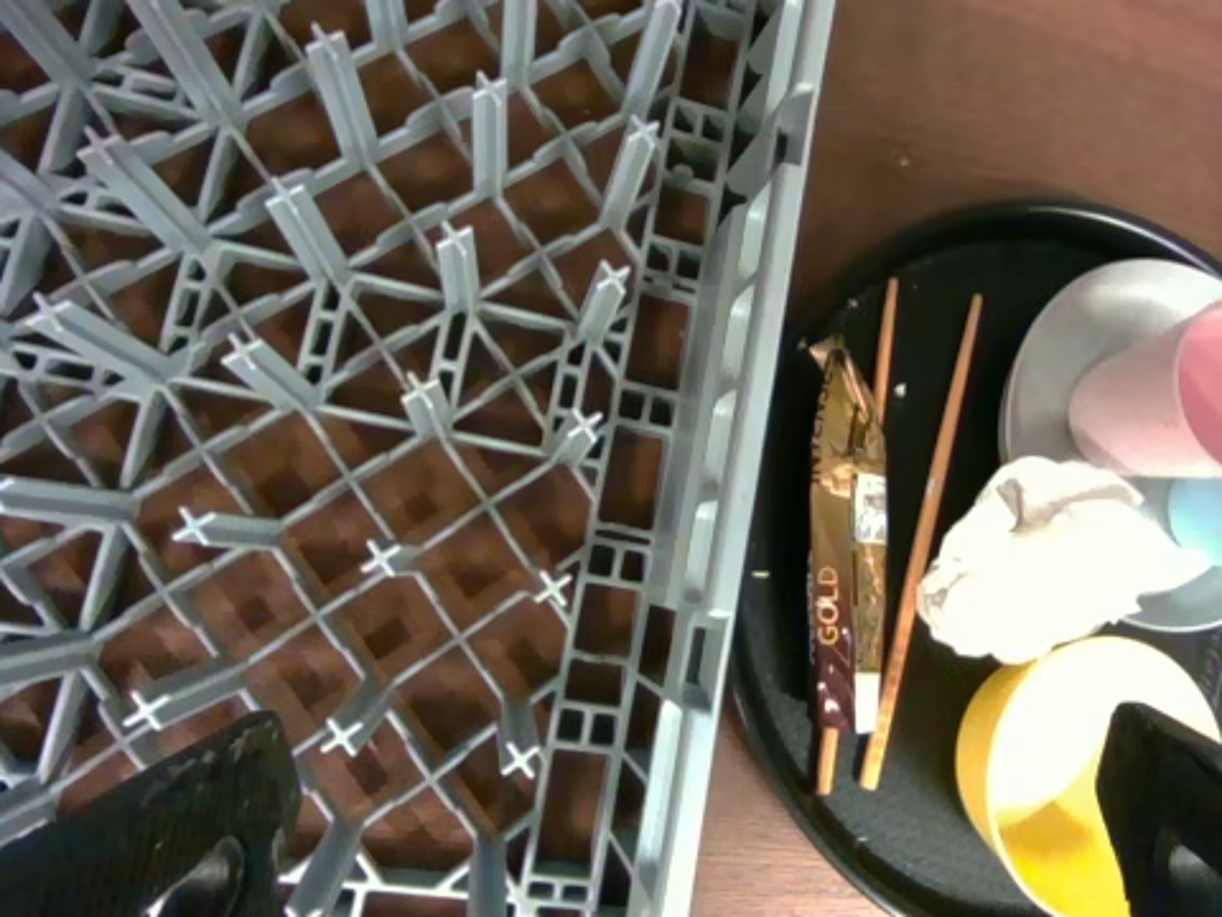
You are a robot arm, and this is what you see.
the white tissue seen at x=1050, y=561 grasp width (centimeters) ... 8
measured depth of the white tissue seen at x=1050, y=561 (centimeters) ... 35
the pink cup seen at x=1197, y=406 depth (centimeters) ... 33
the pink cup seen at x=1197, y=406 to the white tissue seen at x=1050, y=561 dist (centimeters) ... 9
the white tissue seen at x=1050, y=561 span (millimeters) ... 110
